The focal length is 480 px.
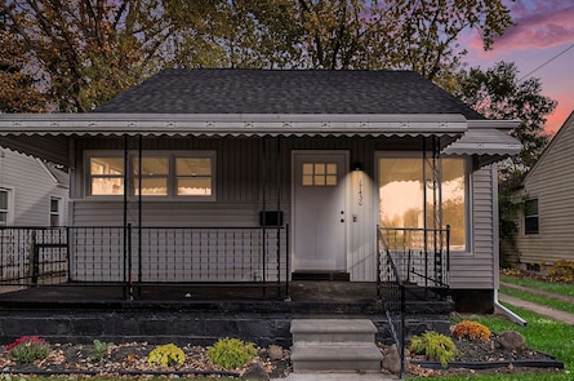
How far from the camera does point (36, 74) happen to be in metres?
19.7

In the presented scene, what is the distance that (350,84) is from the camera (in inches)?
384

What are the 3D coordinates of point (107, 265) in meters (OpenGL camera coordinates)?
(-3.14, -1.31, -8.25)

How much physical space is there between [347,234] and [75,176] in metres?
4.85

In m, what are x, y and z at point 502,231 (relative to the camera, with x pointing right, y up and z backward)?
(8.97, -1.74, -19.92)

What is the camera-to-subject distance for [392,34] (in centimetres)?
1838

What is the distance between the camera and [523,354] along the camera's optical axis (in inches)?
217

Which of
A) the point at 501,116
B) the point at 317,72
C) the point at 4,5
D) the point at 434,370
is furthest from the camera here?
the point at 501,116

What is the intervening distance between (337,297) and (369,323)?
0.77m

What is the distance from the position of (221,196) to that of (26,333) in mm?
3645

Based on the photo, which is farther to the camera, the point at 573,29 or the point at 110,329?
the point at 573,29

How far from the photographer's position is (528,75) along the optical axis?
26459 millimetres

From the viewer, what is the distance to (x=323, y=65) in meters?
18.9

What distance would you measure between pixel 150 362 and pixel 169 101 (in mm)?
4803

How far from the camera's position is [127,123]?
6.14 m

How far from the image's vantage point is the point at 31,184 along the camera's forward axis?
16420 mm

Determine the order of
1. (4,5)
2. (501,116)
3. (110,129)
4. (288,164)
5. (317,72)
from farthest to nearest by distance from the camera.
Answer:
(501,116), (4,5), (317,72), (288,164), (110,129)

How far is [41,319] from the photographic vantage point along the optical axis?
5.93m

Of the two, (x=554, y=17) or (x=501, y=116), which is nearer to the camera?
(x=554, y=17)

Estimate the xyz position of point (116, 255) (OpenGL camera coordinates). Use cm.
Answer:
(-296, -112, -821)

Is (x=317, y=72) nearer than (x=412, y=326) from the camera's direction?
No

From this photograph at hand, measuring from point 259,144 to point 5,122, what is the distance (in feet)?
12.6

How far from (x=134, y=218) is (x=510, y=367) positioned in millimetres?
6146
